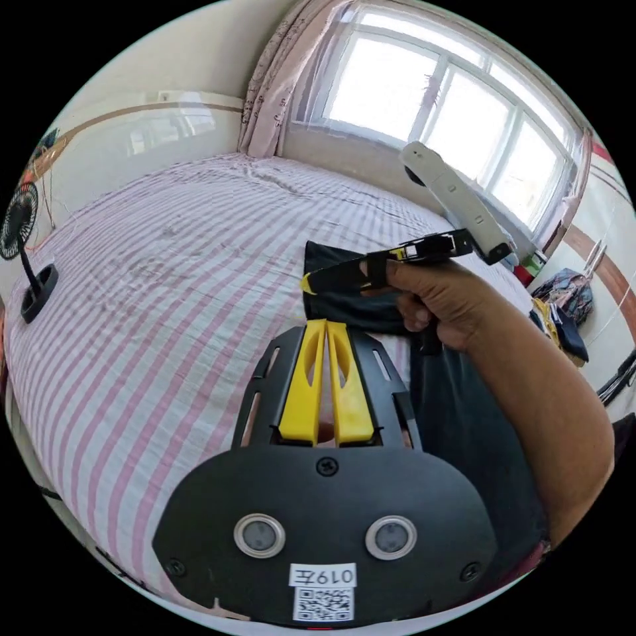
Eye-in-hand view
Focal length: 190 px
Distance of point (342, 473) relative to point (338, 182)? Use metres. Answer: 1.261 metres
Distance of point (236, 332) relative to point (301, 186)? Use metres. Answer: 0.799 metres
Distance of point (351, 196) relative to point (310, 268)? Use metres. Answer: 0.676 metres
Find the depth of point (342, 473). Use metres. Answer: 0.044 metres
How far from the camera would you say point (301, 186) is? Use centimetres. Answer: 71.5 centimetres
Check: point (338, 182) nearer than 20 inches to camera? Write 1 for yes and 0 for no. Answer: 0
